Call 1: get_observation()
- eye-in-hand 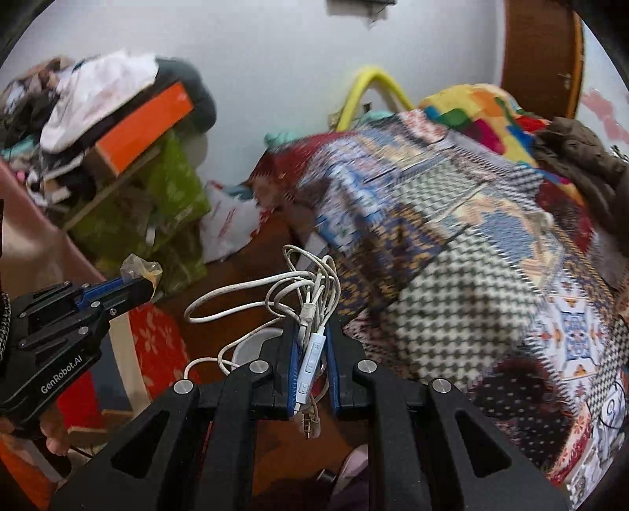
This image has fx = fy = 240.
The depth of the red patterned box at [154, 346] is 0.538 meters.
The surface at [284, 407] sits 0.064 meters from the camera.
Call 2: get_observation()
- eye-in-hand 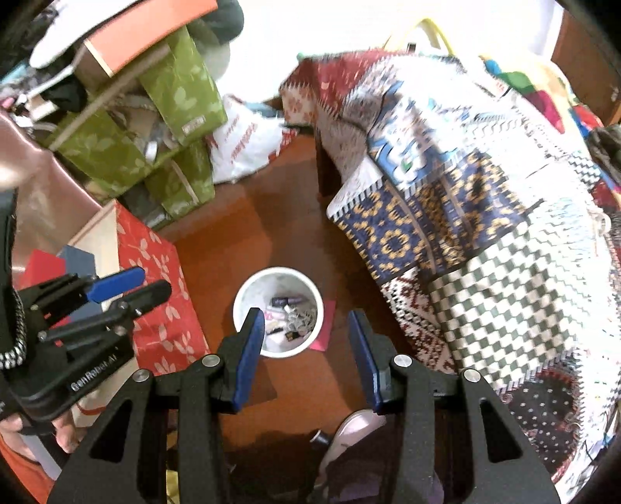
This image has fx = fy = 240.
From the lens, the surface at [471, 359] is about 0.234 meters away.
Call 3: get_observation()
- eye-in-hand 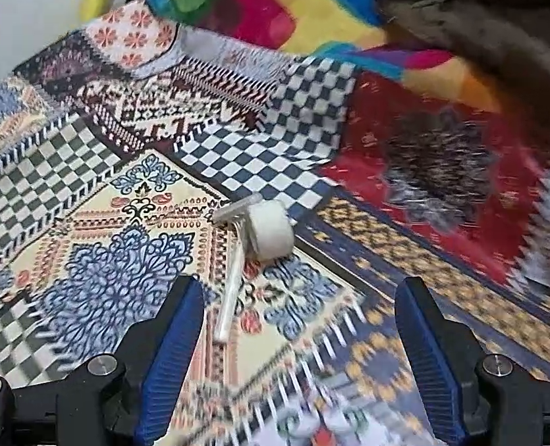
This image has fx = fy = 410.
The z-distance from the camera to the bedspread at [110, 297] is 0.269 meters.
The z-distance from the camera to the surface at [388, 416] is 0.206 meters.
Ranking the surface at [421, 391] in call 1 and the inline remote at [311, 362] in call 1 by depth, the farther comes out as the inline remote at [311, 362] in call 1.
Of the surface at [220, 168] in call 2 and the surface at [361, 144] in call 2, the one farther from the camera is the surface at [220, 168] in call 2.
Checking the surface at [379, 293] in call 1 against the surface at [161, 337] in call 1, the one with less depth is the surface at [379, 293] in call 1.
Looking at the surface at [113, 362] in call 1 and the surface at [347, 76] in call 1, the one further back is the surface at [347, 76] in call 1.
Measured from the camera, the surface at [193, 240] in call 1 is 0.890 meters away.
